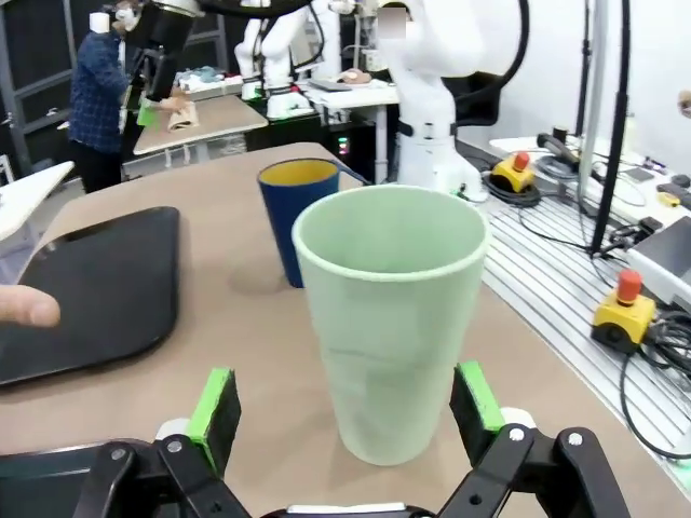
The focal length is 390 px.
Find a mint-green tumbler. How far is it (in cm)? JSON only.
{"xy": [392, 254], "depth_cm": 21.7}
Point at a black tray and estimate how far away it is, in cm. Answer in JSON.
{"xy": [109, 272], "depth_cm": 44.9}
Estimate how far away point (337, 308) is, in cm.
15.7
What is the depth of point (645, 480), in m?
0.184
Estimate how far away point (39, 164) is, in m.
3.675
